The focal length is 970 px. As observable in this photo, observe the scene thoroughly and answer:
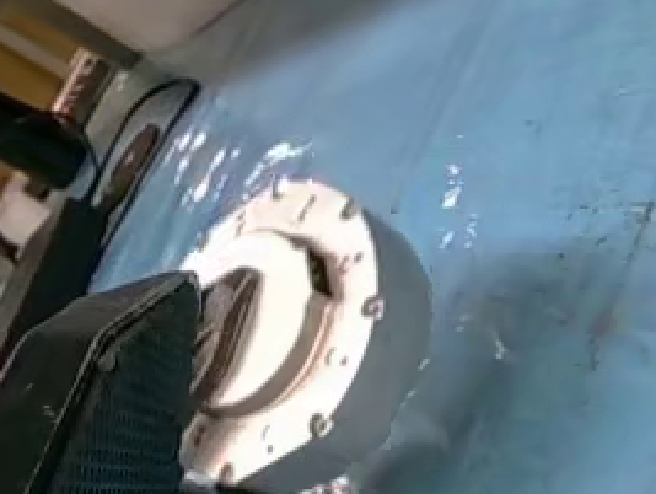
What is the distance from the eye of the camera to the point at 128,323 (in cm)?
8.7

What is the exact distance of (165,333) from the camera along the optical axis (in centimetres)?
9.5

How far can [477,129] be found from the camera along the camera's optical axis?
0.408 metres

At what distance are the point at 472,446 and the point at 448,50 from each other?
0.234 meters

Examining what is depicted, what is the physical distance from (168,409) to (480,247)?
0.893ft

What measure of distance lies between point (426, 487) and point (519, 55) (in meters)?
0.193

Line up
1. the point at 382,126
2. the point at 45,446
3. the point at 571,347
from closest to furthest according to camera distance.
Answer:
1. the point at 45,446
2. the point at 571,347
3. the point at 382,126

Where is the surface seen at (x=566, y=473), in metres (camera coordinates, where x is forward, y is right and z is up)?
(0.263, 0.065, -0.061)

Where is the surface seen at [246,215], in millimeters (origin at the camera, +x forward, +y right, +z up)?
(325, -27, 10)

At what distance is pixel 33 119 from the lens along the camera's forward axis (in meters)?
1.080

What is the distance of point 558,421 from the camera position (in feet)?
0.905

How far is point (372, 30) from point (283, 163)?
9.5 centimetres

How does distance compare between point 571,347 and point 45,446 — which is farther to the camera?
point 571,347

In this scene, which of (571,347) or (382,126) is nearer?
(571,347)

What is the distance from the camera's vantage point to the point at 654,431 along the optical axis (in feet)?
0.802

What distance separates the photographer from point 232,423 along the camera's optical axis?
285mm

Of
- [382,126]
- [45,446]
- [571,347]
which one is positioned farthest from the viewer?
[382,126]

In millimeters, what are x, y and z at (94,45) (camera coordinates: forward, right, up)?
(1184, -281, 243)

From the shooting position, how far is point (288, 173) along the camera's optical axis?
57.5 centimetres

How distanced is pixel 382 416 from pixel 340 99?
322 mm

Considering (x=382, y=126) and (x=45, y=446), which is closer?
(x=45, y=446)

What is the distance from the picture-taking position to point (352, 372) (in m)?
0.258
